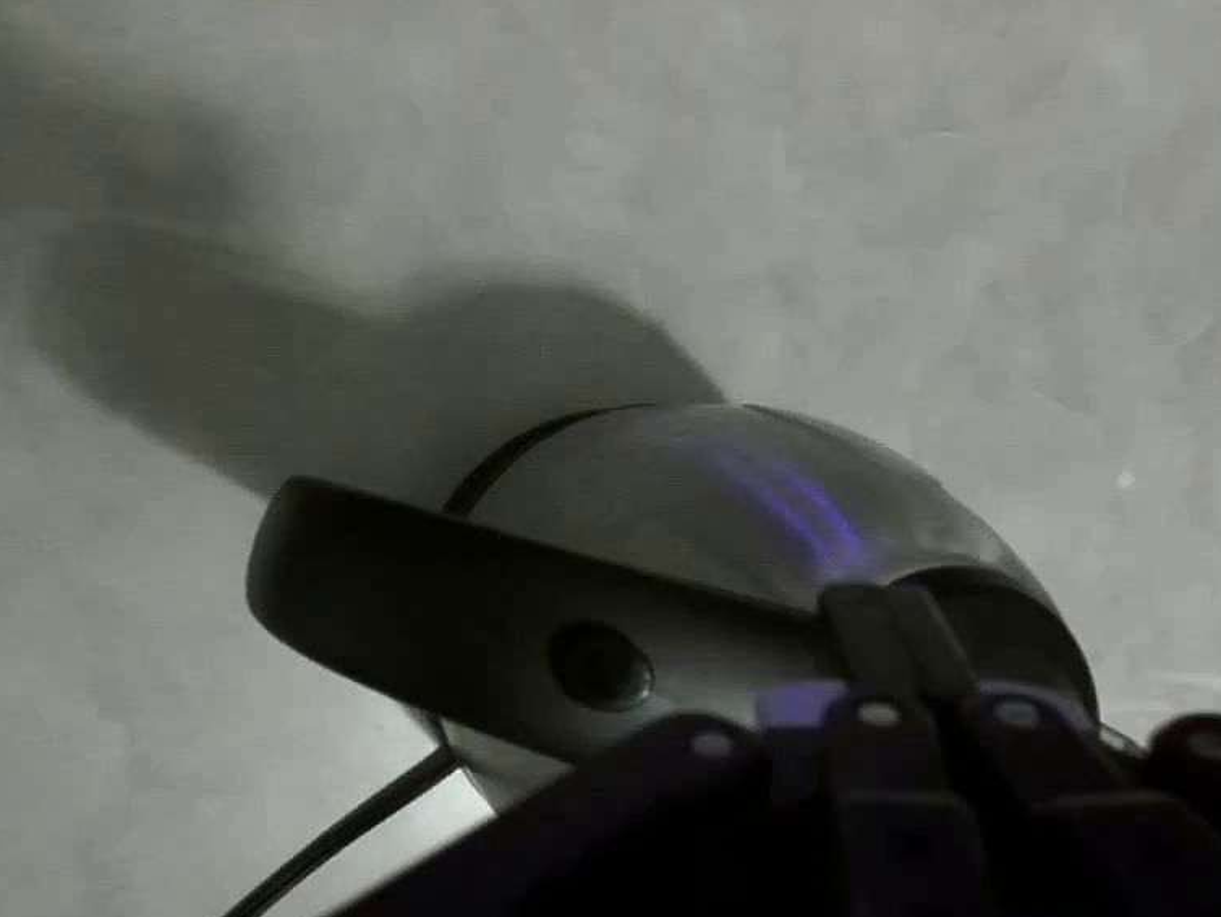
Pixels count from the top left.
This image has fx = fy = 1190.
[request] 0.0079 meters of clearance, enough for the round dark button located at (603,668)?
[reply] no
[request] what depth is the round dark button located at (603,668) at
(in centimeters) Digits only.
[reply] 21.2
